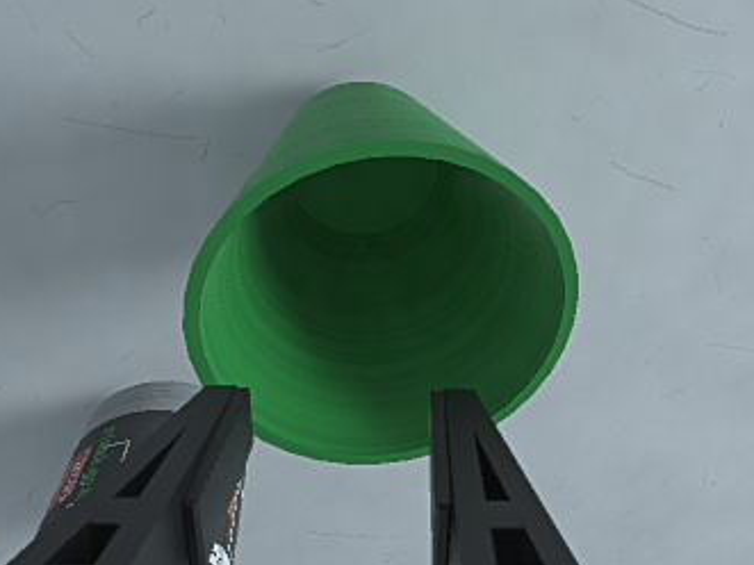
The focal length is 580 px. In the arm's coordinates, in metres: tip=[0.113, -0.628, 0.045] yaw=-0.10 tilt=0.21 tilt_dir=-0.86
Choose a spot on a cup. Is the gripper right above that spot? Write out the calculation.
Cup: at (377, 281)
Going straight down, the gripper lands at: (330, 151)
Offset right in the picture ≈ 0.012 m
Offset up in the picture ≈ -0.034 m
Picture right, in the arm's axes = (cos(yaw), sin(yaw)) = (cos(-0.10), sin(-0.10)) = (0.995, -0.100)
Picture up, in the arm's axes = (-sin(yaw), cos(yaw)) = (0.100, 0.995)
Move = offset right × picture right + offset up × picture up = 0.012 × (0.995, -0.100) + (-0.034) × (0.100, 0.995) = (0.009, -0.035) m
Target = tip + move = (0.113, -0.628) + (0.009, -0.035) = (0.122, -0.663) m
Distance to move = √(0.009² + (-0.035)²) = 0.036 m
Lined up (within 0.02 m)? 0.036 ≥ 0.02, so no
